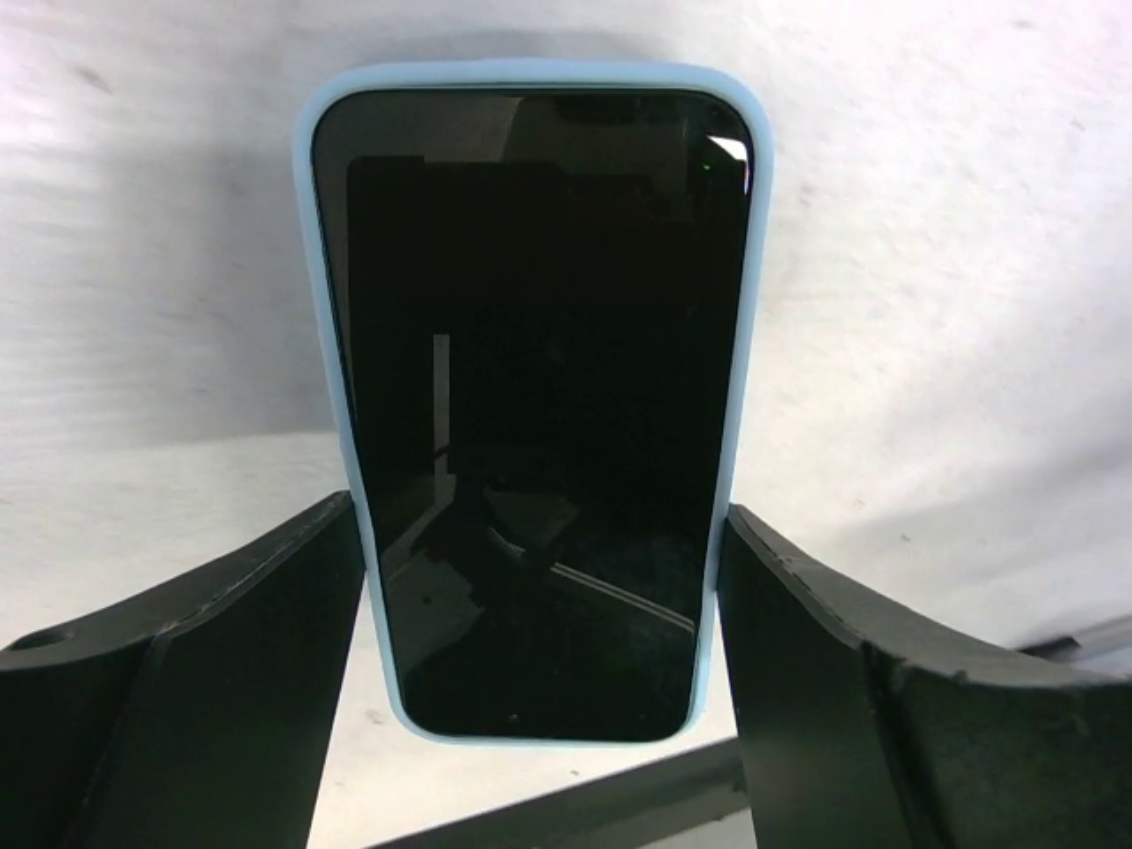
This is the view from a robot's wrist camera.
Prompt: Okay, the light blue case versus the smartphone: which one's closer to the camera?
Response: light blue case

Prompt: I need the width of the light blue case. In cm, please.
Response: 7.4

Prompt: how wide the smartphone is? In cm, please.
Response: 7.4

